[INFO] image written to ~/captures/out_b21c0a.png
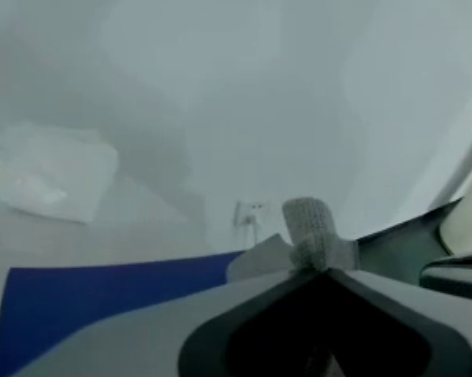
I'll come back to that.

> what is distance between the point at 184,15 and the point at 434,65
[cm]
approximately 58.7 cm
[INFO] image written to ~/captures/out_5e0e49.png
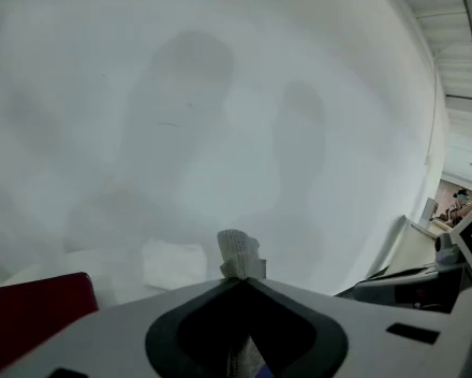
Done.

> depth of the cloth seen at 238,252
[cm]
approximately 11.7 cm
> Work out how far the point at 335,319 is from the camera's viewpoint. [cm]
approximately 4.7 cm
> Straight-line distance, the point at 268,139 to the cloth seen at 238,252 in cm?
approximately 35.9 cm
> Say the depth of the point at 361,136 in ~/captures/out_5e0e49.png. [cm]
approximately 53.6 cm
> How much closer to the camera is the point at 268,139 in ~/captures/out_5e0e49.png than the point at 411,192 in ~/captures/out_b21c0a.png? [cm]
42.8 cm
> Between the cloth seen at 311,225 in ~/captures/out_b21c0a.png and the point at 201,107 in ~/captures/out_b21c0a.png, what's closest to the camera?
the cloth seen at 311,225 in ~/captures/out_b21c0a.png
